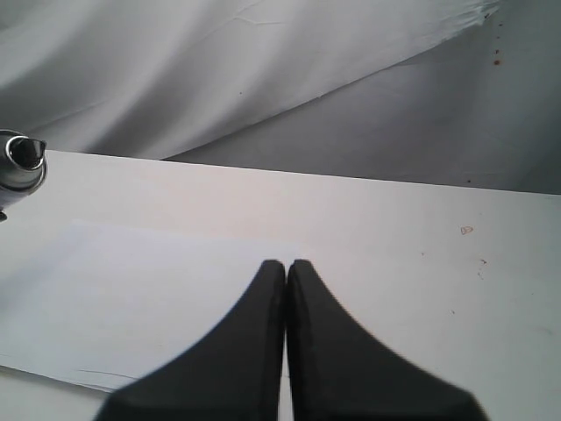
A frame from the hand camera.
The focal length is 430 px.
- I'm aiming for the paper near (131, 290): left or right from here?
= left
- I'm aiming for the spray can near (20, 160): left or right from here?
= left
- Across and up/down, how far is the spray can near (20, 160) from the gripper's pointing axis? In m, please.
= 0.216 left, then 0.030 down
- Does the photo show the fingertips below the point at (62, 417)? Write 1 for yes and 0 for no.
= 0
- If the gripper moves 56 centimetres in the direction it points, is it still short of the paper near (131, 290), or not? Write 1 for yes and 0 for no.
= 0
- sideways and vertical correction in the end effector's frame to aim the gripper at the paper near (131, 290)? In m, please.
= 0.151 left, then 0.179 down
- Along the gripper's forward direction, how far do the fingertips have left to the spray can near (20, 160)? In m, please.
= 0.255
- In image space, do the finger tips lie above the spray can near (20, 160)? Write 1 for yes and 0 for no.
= 0
